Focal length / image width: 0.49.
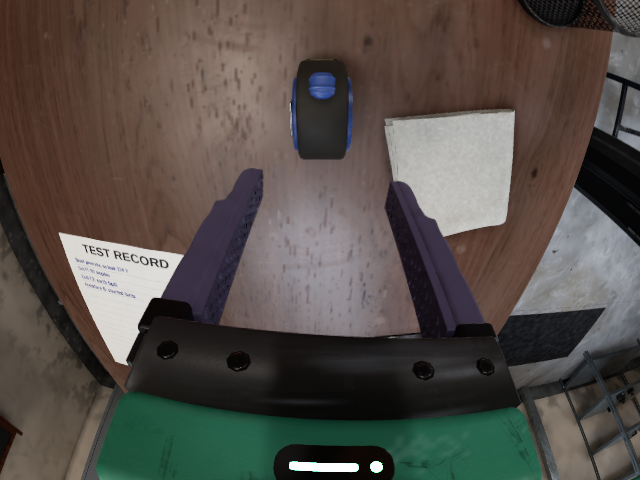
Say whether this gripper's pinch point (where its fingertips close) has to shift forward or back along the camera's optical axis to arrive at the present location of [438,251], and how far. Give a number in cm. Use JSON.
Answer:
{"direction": "back", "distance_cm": 5.6}

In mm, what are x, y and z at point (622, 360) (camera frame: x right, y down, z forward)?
(2870, 1143, 1824)

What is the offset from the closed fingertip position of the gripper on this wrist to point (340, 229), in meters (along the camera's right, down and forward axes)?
(0.017, 0.018, 0.138)

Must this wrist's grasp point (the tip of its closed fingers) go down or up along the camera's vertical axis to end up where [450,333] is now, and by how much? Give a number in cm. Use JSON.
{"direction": "down", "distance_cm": 5.4}

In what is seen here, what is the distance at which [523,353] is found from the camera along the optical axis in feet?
5.60

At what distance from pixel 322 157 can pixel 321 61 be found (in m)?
0.07

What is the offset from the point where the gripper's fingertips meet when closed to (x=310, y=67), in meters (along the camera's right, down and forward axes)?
(-0.009, -0.083, 0.014)

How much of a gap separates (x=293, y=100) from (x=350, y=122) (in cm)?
3.8

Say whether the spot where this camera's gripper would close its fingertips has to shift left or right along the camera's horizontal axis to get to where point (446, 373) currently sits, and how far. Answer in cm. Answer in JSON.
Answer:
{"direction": "right", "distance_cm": 2.3}

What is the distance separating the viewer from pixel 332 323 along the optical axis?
15.12 inches

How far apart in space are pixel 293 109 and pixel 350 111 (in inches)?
1.39

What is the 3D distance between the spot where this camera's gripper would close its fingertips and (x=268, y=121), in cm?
11.4

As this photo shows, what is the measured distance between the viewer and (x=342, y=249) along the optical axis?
318mm

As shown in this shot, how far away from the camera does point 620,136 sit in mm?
868

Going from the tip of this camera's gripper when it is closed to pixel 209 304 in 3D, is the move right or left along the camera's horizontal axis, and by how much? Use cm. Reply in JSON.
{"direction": "left", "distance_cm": 3.5}

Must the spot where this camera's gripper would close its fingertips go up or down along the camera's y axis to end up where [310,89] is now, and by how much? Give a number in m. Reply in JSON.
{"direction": "up", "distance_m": 0.061}

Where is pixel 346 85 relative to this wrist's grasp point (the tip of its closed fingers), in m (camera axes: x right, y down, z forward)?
(0.013, -0.066, 0.007)

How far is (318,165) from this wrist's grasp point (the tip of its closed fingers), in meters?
0.11

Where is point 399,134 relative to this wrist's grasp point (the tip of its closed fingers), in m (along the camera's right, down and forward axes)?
(0.062, -0.059, 0.076)

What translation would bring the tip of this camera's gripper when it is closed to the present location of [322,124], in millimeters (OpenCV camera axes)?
(-1, -42, 15)
